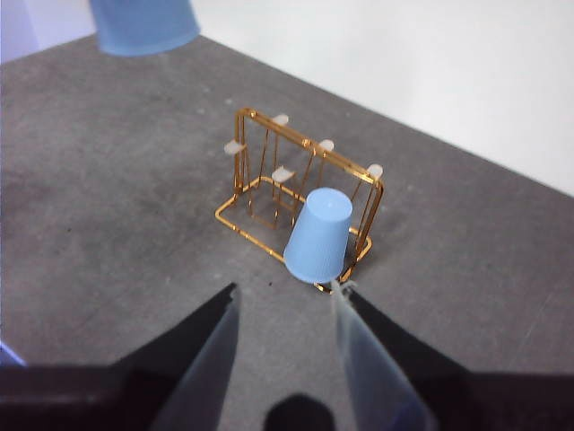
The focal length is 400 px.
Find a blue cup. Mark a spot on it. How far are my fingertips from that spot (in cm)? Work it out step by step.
Where the fingertips would meet: pixel (293, 292), depth: about 13.4 cm
Blue cup: pixel (314, 253), depth: about 48.9 cm
Forward = object depth - fingertip depth = 48.9 - 13.4 = 35.5 cm
Right of the fingertips: about 2.5 cm
Down from the fingertips: about 2.2 cm
Distance = sqrt(forward^2 + right^2 + down^2) = sqrt(35.5^2 + 2.5^2 + 2.2^2) = 35.7 cm
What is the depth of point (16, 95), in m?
0.77
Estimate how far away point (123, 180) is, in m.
0.66
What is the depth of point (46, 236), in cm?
56.4
